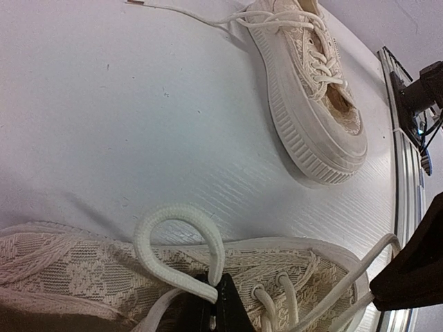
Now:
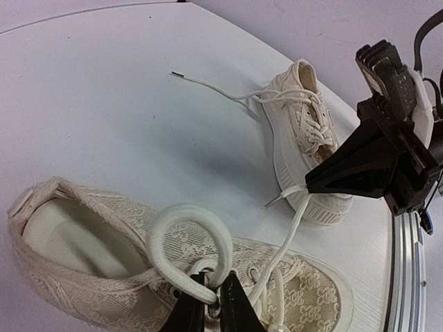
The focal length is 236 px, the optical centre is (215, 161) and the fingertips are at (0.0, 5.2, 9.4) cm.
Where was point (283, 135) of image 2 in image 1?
[280, 70]
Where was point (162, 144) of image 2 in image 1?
[123, 104]
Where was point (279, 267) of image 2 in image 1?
[291, 274]
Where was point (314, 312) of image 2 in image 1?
[328, 309]
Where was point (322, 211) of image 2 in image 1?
[333, 173]
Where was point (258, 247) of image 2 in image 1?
[263, 259]
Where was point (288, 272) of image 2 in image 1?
[302, 278]
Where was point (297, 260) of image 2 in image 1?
[312, 257]
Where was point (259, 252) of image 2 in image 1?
[265, 265]
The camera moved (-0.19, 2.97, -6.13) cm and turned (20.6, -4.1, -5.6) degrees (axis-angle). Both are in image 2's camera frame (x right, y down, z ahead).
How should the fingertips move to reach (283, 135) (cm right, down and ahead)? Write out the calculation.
Same point in image 1: (280, 70)
Lens distortion: too large to triangulate
Depth: about 27.9 cm
Right of the camera: about 8.3 cm
Down from the camera: about -3.2 cm
From the fingertips = (right, down, depth) - fingertips = (8.3, -3.2, 27.9) - (0.0, 5.2, 9.4) = (8.3, -8.4, 18.5) cm
If I closed now, would that point be between the fingertips? no
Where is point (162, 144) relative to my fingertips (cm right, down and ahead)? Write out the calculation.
Same point in image 1: (123, 104)
Lens distortion: too large to triangulate
Depth: about 23.3 cm
Right of the camera = (x - centre x) * depth / focal length = (162 - 215) * 23.3 / 236 = -5.2 cm
Down from the camera = (y - centre y) * depth / focal length = (144 - 161) * 23.3 / 236 = -1.7 cm
From the fingertips = (right, down, depth) - fingertips = (-5.2, -1.7, 23.3) - (0.0, 5.2, 9.4) = (-5.2, -6.9, 13.9) cm
If I closed now, would that point be between the fingertips? no
